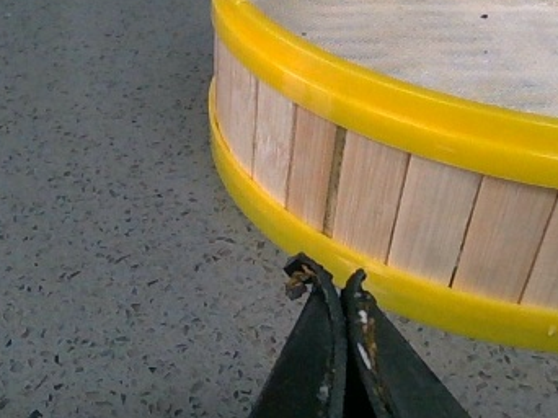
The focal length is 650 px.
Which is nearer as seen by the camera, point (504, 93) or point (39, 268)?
point (39, 268)

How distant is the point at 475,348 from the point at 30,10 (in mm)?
289

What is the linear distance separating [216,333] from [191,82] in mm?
147

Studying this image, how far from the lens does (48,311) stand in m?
0.175

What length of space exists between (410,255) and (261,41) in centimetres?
6.9

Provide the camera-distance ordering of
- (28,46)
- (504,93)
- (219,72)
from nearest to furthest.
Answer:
1. (219,72)
2. (504,93)
3. (28,46)

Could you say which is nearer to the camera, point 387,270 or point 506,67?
point 387,270

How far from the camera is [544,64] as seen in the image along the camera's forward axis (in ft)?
0.840

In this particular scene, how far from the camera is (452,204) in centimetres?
15.8

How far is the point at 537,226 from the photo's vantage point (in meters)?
0.155

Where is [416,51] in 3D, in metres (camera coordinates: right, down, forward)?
(0.055, -0.063, 0.259)

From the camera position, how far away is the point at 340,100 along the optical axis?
158mm

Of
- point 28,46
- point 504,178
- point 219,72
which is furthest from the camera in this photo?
point 28,46

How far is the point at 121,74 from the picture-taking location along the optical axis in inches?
11.40

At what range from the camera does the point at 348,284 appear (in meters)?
0.097

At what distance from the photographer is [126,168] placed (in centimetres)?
23.1

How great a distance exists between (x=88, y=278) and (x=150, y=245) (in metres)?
0.022

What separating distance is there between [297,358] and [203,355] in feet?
0.300

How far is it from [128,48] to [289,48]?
16.9 centimetres

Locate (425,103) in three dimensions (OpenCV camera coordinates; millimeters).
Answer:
(33, -24, 148)

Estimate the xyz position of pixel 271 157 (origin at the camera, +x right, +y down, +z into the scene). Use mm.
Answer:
(-2, -15, 189)

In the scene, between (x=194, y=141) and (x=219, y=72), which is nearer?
(x=219, y=72)

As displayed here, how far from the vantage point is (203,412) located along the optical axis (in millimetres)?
154
